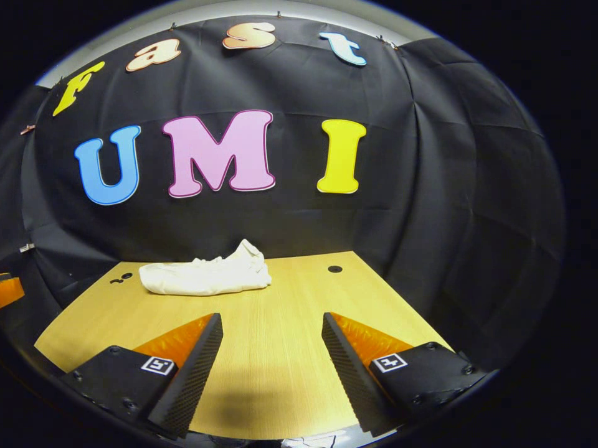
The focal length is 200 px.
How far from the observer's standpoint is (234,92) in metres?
0.50

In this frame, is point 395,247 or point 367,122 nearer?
point 367,122

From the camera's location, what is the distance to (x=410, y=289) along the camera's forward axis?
2.489 feet

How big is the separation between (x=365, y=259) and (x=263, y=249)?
0.47m

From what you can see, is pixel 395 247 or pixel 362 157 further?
pixel 395 247

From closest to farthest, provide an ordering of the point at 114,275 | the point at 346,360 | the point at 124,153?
the point at 346,360
the point at 124,153
the point at 114,275

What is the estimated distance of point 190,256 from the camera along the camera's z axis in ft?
2.29

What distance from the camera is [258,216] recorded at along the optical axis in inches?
27.39

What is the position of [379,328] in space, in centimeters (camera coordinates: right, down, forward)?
(21.6, 29.0, 41.1)

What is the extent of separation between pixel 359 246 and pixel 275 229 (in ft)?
1.32

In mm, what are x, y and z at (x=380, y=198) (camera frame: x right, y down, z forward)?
(358, -126, 807)

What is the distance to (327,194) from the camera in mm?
734

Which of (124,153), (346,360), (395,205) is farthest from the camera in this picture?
(395,205)

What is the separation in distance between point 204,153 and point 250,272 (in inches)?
18.93

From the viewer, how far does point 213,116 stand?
1.666 feet

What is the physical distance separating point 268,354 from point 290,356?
0.157 ft

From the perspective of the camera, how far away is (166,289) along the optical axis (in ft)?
1.62

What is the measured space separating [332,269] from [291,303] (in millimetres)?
251

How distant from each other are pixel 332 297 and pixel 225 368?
376 millimetres

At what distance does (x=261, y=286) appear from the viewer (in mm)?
594

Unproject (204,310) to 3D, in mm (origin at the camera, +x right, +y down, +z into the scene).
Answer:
(-252, 273, 456)

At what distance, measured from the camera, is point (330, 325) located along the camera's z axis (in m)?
0.12

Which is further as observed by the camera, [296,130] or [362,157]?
[362,157]
